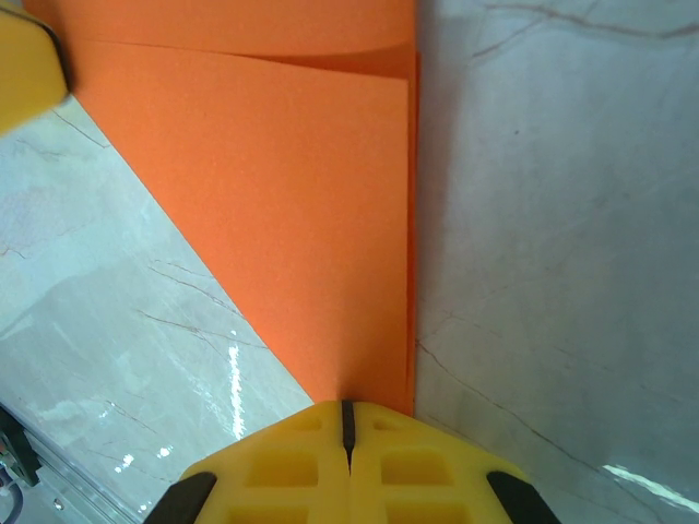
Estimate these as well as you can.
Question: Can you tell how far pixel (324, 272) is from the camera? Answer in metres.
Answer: 0.078 metres

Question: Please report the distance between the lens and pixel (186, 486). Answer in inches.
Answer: 2.4 inches

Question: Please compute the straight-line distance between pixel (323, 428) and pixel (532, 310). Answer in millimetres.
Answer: 42 millimetres

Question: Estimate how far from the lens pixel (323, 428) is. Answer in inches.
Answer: 3.0 inches

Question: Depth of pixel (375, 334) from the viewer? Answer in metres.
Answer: 0.077 metres

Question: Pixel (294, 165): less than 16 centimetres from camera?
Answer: yes

